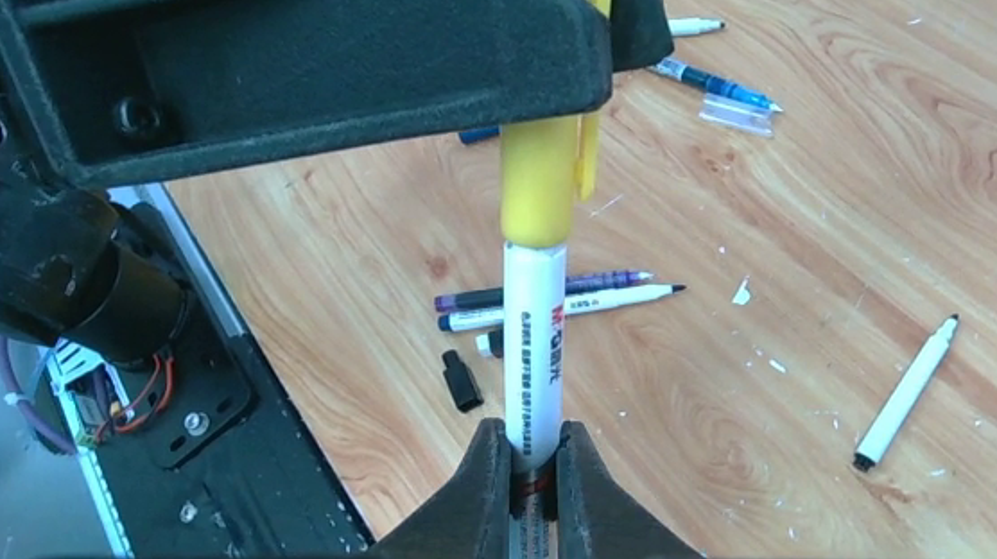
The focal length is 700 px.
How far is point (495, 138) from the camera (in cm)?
43.8
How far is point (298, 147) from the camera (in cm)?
9.5
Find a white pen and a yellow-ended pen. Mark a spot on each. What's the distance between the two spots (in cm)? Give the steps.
White pen: pixel (917, 375), depth: about 31.2 cm
Yellow-ended pen: pixel (546, 154), depth: about 9.2 cm
Difference across the image: about 17.2 cm
Depth difference = 31.2 - 9.2 = 22.0 cm
Distance = sqrt(difference across the image^2 + depth difference^2) = sqrt(17.2^2 + 22.0^2) = 27.9 cm
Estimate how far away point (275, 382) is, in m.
0.414
